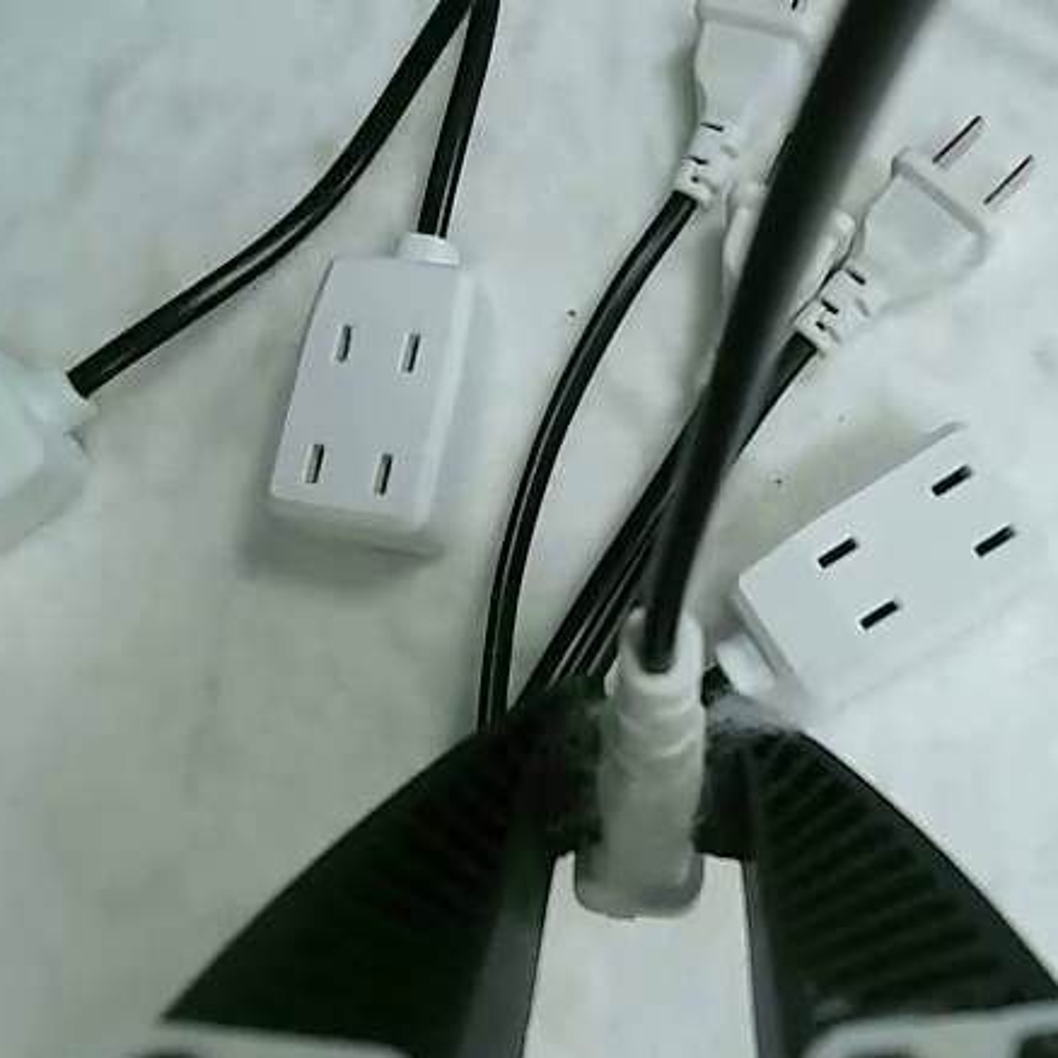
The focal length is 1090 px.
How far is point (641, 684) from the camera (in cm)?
11.2
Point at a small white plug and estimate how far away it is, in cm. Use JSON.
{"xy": [931, 223], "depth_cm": 19.9}
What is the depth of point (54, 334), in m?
0.214
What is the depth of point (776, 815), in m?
0.113
